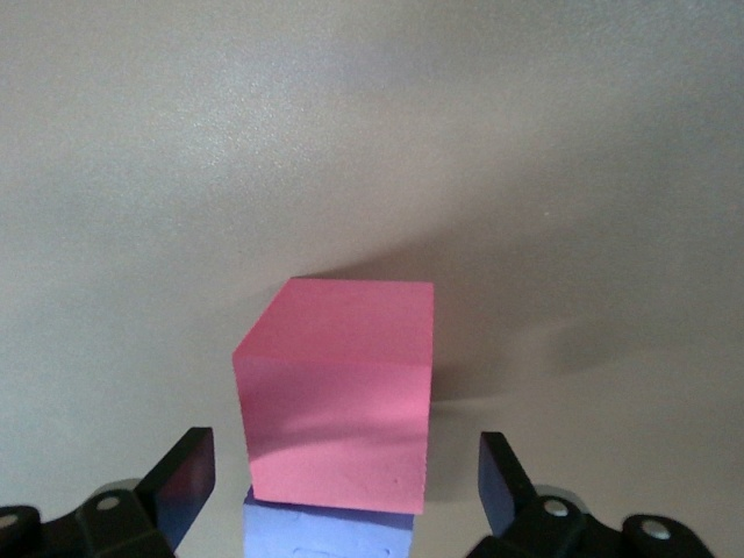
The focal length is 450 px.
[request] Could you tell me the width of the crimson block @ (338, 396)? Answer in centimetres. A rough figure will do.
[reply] 6
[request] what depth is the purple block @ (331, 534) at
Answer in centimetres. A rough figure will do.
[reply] 16
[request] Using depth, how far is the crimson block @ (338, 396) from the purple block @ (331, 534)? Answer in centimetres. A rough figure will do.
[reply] 6
